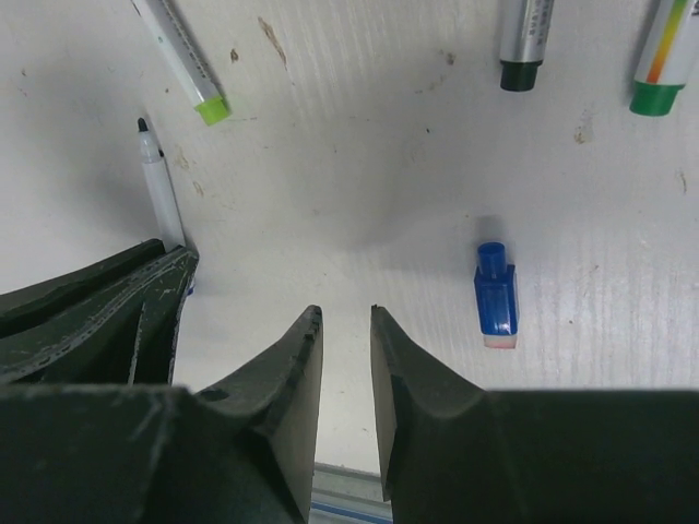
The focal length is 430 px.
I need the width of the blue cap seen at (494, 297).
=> 0.5 in
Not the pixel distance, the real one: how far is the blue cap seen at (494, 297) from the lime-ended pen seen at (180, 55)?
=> 5.2 in
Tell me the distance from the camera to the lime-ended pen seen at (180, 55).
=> 5.5 in
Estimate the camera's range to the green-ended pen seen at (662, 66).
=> 3.8 in
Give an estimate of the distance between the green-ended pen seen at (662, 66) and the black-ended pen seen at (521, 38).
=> 1.3 in
